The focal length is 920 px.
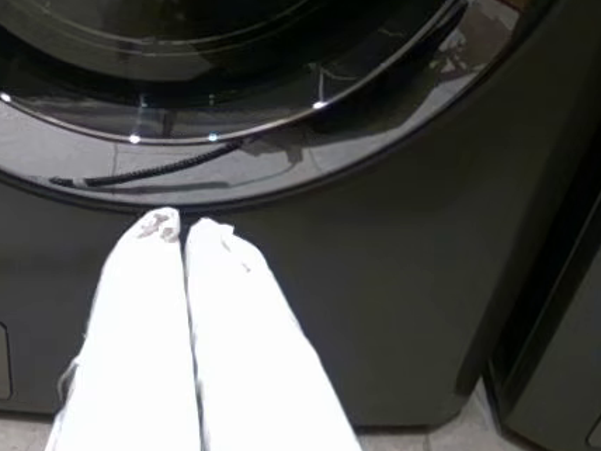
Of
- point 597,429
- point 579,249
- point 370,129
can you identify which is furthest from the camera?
point 597,429

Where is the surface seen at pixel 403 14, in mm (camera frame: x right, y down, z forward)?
(62, -136, 645)

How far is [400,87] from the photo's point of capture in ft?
2.21

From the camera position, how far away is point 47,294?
763mm

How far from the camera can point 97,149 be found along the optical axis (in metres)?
0.66

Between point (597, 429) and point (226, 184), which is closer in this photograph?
point (226, 184)

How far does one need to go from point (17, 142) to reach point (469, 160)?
13.10 inches

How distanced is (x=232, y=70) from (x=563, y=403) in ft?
1.53

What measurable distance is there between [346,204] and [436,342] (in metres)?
0.19

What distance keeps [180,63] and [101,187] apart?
10.8 centimetres

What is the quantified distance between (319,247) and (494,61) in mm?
192

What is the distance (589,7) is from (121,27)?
12.02 inches

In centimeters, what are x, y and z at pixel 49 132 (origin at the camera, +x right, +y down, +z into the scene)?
(-17.9, -6.8, 64.9)

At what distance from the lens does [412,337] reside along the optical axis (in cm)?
84.7

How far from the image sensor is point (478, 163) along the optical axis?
0.73m

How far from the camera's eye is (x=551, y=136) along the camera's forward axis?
2.401 ft

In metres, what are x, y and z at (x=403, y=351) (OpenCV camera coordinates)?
(0.088, 0.113, 0.857)

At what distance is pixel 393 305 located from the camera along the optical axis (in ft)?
2.68

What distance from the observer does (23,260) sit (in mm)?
735

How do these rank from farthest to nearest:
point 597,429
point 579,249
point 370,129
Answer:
1. point 597,429
2. point 579,249
3. point 370,129

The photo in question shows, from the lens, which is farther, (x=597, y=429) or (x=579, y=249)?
(x=597, y=429)

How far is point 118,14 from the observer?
62.3 cm
